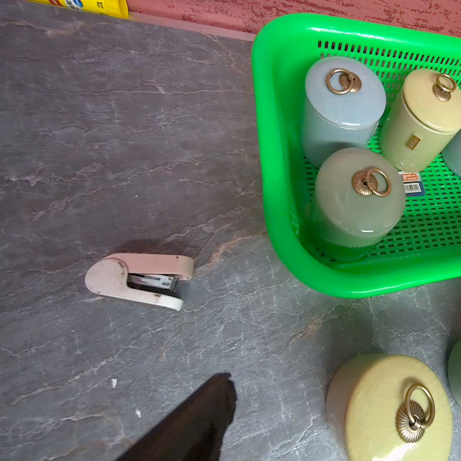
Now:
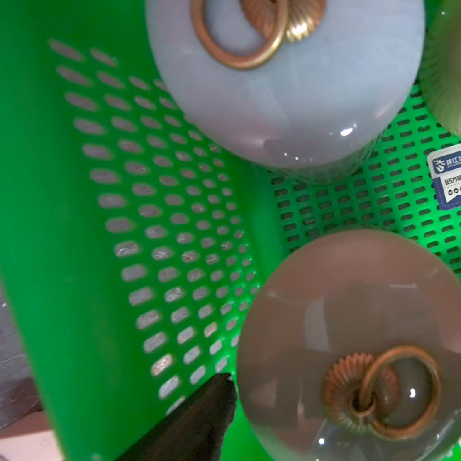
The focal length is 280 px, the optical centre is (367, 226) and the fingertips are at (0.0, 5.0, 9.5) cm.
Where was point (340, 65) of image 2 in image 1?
[362, 102]
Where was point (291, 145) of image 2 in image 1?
[344, 121]
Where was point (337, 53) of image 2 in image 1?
[361, 98]
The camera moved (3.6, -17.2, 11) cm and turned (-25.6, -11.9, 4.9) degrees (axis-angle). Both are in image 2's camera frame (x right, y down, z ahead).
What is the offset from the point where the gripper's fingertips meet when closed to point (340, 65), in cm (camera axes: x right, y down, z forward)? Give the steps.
Match in image 1: (362, 102)
Lens distortion: small, but non-square pixels can throw off triangulation
Estimated depth ≈ 7.6 cm
Right of the camera ≈ -0.7 cm
Down from the camera ≈ -4.1 cm
Offset = (right, down, depth) - fingertips = (-0.7, -4.1, 7.6) - (0.0, 5.0, 9.5) = (-0.7, -9.1, -1.9) cm
Between the fingers? no
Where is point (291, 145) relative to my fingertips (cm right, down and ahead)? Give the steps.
Match in image 1: (344, 121)
Lens distortion: small, but non-square pixels can throw off triangulation
Estimated depth ≈ 8.1 cm
Right of the camera ≈ -2.2 cm
Down from the camera ≈ -2.2 cm
Offset = (right, down, depth) - fingertips = (-2.2, -2.2, 8.1) - (0.0, 5.0, 9.5) = (-2.2, -7.2, -1.4) cm
Between the fingers? no
